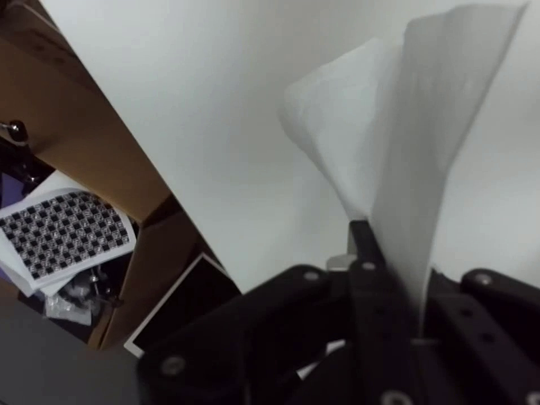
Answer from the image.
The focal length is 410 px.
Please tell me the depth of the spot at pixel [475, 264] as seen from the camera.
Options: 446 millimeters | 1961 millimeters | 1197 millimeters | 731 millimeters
446 millimeters
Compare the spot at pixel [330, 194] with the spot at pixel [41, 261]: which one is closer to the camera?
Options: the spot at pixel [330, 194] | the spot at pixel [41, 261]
the spot at pixel [330, 194]
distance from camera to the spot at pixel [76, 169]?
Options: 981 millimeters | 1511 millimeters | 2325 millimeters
981 millimeters
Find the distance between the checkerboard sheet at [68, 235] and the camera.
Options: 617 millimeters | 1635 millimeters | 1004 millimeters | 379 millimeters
1004 millimeters
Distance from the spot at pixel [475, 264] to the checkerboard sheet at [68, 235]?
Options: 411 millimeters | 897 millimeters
897 millimeters
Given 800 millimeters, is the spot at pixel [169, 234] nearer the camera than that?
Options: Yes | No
No
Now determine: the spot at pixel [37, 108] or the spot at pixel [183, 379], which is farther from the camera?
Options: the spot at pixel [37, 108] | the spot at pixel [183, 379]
the spot at pixel [37, 108]
